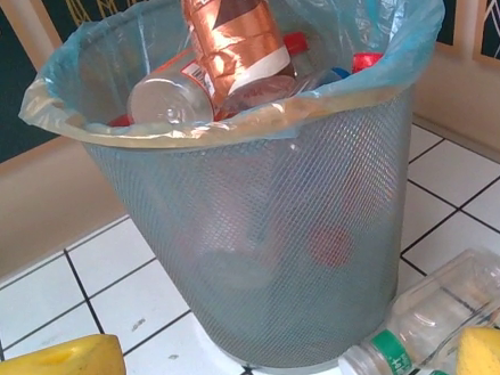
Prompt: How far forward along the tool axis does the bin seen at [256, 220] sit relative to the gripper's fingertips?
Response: 16.0 cm

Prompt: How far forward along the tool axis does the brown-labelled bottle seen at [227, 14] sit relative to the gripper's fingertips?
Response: 22.7 cm

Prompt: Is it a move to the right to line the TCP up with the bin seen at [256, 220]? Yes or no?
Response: no

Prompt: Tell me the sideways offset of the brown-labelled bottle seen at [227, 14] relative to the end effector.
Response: 3.4 cm left

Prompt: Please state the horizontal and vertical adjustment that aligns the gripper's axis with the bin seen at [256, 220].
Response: 1.5 cm left, 6.2 cm down

